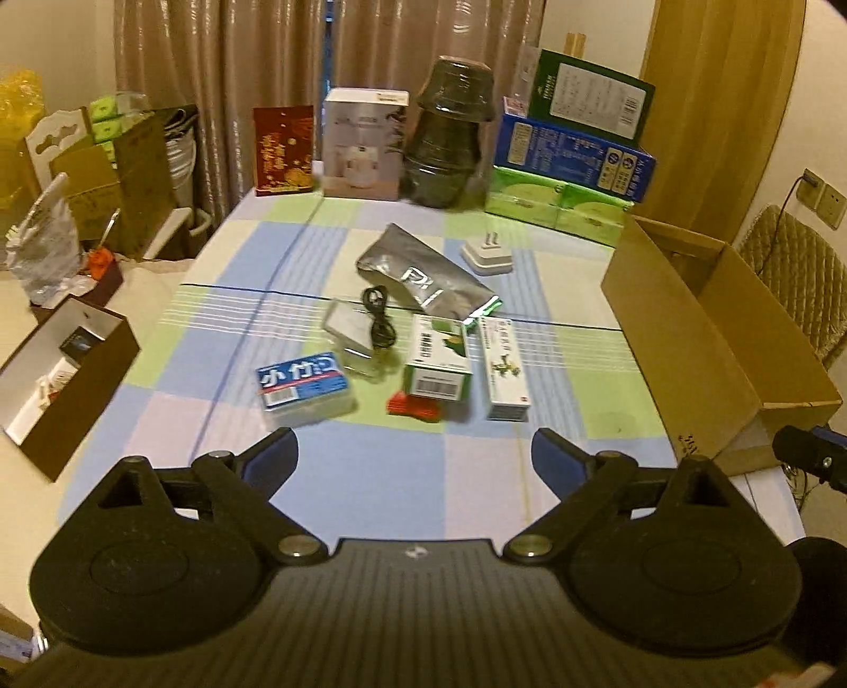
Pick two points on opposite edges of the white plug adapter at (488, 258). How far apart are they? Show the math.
Real size ≈ 5.0 cm
Opposite edges: (481, 241), (495, 275)
Size in pixels = sqrt((495 - 481)^2 + (275 - 241)^2) = 37 px
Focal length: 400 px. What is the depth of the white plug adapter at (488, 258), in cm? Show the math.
Depth = focal length * real size / size in pixels = 400 * 5.0 / 37 = 54.1 cm
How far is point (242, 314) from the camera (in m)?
0.426
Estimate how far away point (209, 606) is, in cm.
4.1
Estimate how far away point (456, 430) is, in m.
0.350
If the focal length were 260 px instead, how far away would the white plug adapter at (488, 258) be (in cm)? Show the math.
Depth = focal length * real size / size in pixels = 260 * 5.0 / 37 = 35.1 cm
